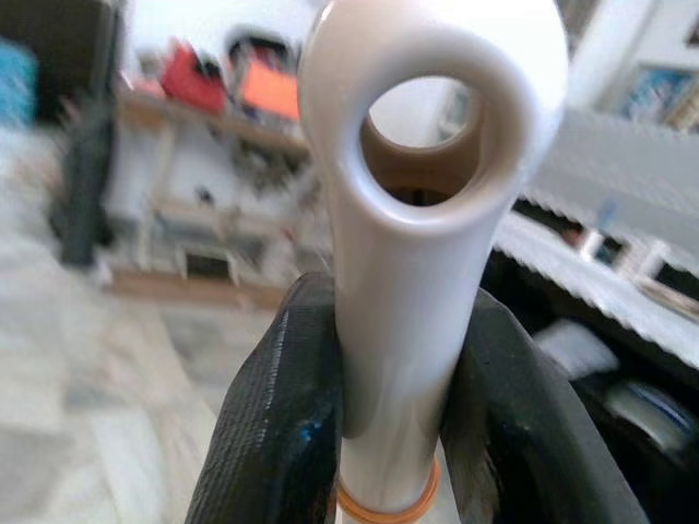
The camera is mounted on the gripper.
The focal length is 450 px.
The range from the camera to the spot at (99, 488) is 95.8 cm.
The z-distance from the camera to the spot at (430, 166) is 6.7 cm.
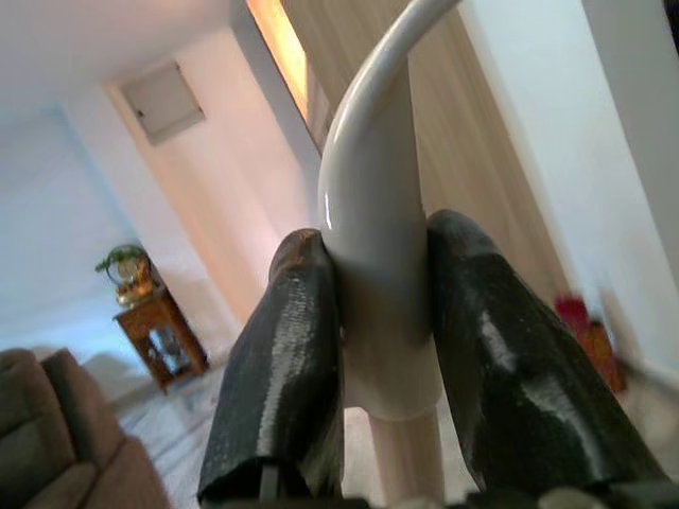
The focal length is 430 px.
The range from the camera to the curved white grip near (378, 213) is 7.7 cm.
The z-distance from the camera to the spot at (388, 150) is 7.3 cm.
